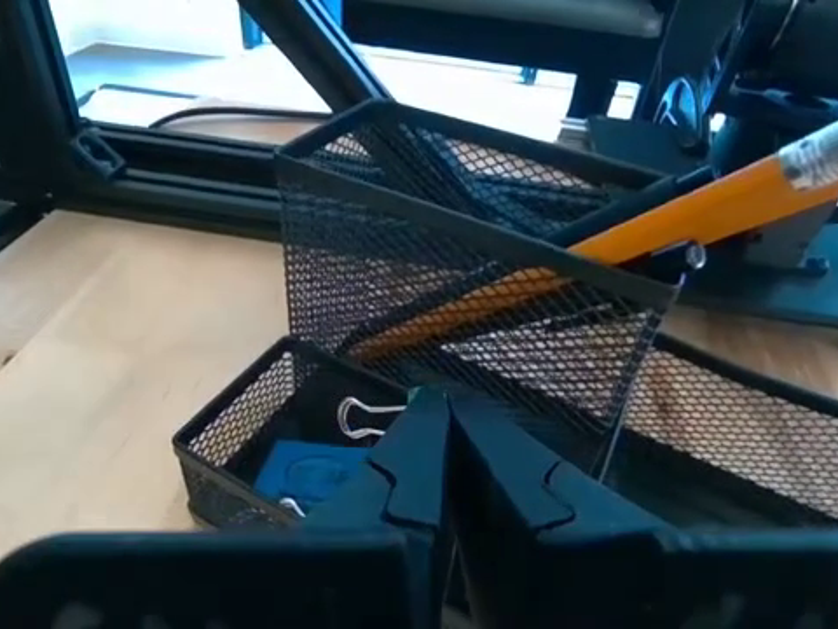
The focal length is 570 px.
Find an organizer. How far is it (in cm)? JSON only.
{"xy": [274, 407], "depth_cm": 18.3}
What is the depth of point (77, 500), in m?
0.175
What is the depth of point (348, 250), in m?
0.152
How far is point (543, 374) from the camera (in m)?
0.152
